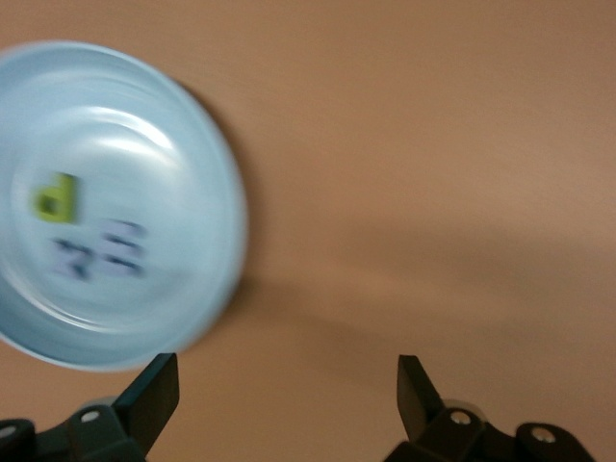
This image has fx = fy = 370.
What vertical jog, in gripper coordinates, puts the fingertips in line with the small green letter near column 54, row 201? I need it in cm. You'd move 7.7 centimetres up.
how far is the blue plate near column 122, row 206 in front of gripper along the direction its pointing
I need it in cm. 8.7 centimetres.
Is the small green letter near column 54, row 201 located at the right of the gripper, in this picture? no
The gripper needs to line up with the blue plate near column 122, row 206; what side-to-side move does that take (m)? 0.114 metres to the left, roughly.
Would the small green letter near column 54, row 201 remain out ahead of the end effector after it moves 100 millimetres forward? no
